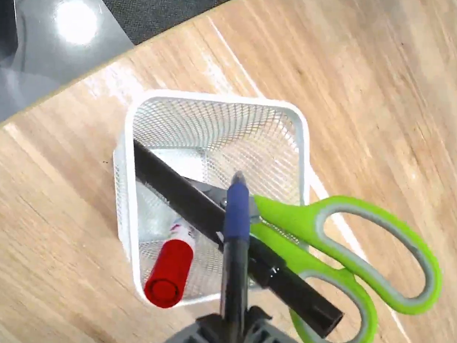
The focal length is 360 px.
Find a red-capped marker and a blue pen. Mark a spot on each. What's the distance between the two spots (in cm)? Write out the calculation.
Red-capped marker: at (169, 275), depth ~ 15.6 cm
Blue pen: at (236, 219), depth ~ 15.1 cm
Offset across the image ~ 3.8 cm
Depth offset = 15.6 - 15.1 = 0.5 cm
Distance = sqrt(offset across the image**2 + depth offset**2) = sqrt(3.8**2 + 0.5**2) = 3.8 cm
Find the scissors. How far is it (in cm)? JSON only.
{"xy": [353, 260], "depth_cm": 17.2}
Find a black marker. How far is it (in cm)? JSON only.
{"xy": [199, 204], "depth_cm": 19.2}
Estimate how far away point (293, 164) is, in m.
0.203
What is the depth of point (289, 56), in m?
0.313
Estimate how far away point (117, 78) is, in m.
0.245
